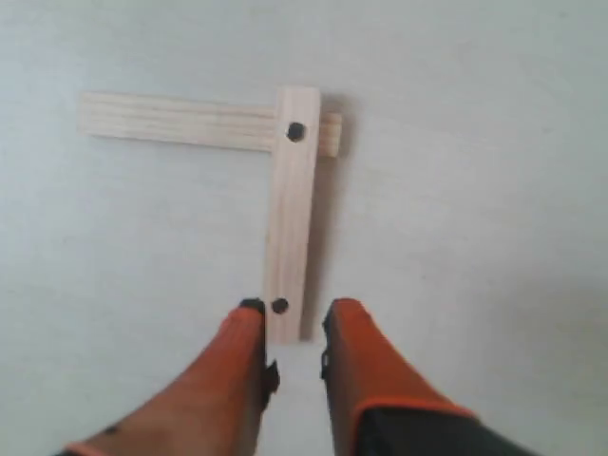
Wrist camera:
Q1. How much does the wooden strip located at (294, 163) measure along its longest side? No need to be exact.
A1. 10 centimeters

